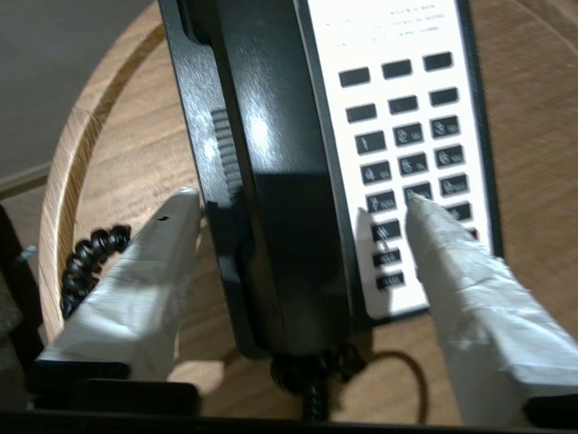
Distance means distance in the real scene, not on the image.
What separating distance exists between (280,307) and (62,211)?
0.467ft

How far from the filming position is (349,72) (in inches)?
7.43

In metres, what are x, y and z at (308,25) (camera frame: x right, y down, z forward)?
(0.009, -0.090, 0.185)

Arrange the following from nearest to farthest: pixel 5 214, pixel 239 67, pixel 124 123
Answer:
pixel 239 67, pixel 124 123, pixel 5 214

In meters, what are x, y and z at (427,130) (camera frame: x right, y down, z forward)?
(0.068, -0.043, 0.197)

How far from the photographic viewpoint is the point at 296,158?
171mm

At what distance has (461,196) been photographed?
0.666ft

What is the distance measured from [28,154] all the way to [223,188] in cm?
61.3

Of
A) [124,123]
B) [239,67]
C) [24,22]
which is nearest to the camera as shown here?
[239,67]

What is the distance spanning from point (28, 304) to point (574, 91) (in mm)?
934

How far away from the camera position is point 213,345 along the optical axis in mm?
238

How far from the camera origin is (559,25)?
10.55 inches

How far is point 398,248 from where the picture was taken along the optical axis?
20.4 centimetres

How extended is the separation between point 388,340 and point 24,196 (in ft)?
2.754

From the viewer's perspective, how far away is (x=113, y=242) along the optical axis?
215mm

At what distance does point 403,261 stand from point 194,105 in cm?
13.1

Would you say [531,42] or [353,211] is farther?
[531,42]

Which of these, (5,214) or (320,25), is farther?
(5,214)

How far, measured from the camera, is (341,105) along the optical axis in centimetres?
19.0

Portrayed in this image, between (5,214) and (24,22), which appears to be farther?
(5,214)

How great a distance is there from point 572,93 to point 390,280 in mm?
200

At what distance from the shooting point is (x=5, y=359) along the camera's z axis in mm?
630

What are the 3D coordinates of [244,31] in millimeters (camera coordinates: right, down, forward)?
(-19, -78, 164)
